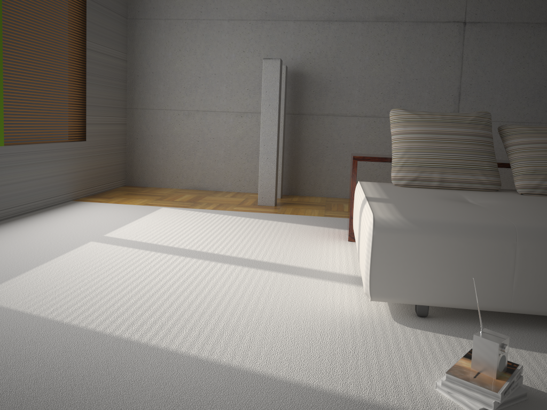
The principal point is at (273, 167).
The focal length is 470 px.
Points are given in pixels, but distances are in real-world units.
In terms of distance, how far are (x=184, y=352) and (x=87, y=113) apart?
428cm

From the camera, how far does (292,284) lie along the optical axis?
2.82 meters

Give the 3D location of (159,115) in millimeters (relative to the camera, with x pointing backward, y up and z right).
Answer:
(-6536, 716, -1579)

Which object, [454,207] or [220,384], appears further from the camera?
[454,207]

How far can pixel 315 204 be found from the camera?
18.8ft

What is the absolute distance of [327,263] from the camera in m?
3.27

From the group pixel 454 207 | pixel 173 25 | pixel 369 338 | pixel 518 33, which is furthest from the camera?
pixel 173 25

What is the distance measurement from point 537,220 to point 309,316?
49.1 inches

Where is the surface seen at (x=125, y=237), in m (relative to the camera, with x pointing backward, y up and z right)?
(-3.79, -0.56, -1.19)

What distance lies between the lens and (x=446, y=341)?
2140mm

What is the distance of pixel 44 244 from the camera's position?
3.48 meters

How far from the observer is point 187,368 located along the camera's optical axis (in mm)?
1823

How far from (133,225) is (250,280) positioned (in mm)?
1777

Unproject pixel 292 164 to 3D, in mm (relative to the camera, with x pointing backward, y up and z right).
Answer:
(-6354, 42, 255)

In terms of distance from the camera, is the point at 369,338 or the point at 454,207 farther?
the point at 454,207

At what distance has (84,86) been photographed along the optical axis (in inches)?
220

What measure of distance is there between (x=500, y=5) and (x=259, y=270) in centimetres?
483

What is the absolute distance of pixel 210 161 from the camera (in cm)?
650

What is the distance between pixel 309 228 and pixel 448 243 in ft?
7.19

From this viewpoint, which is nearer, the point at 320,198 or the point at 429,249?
the point at 429,249

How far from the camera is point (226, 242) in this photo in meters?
3.75

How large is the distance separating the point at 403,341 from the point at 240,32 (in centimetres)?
501

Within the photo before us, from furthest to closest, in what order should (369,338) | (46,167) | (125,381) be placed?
(46,167), (369,338), (125,381)
